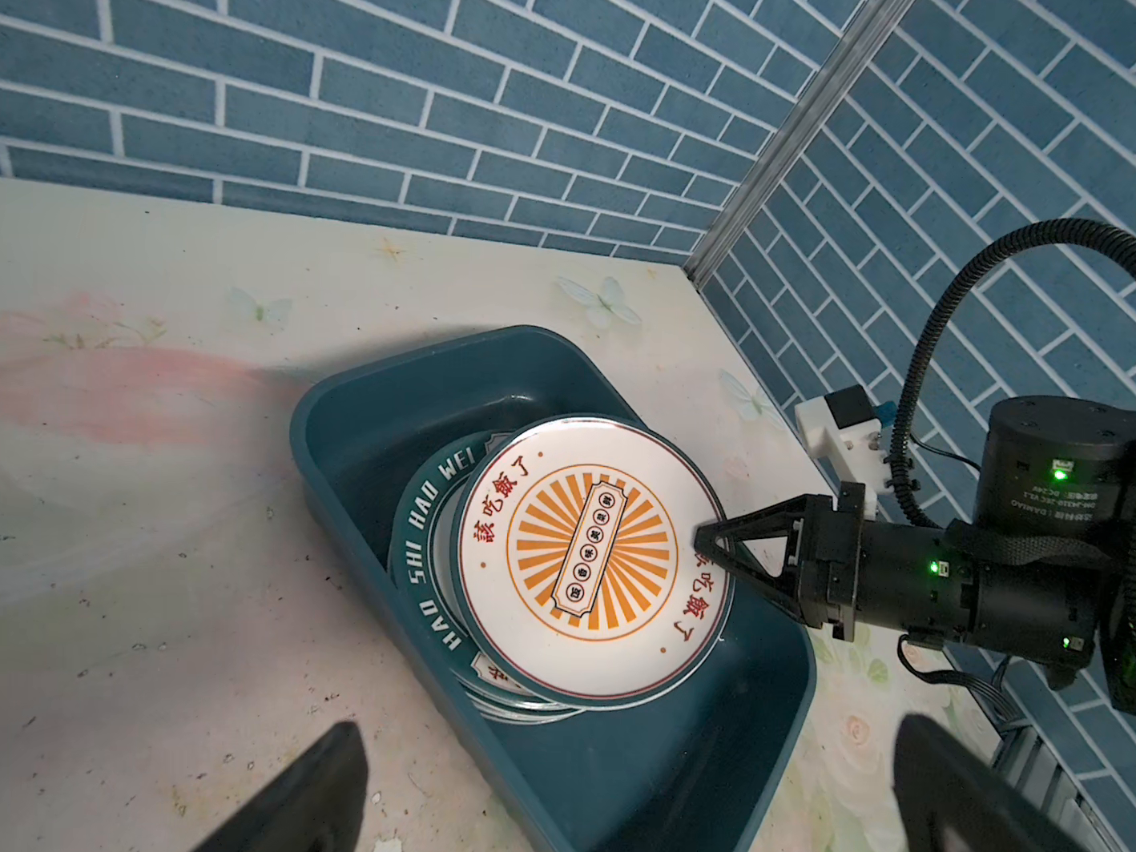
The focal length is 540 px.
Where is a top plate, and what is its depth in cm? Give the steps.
Location: (592, 600)
Edge pixels: (456, 562), (710, 562)
Size in the image = 710 - 456 = 254 px
Real size ~ 15.9 cm
Depth = focal length * real size / size in the image = 540 * 15.9 / 254 = 33.8 cm
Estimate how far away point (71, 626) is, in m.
0.265
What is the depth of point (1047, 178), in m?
0.573
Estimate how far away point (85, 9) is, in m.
0.349
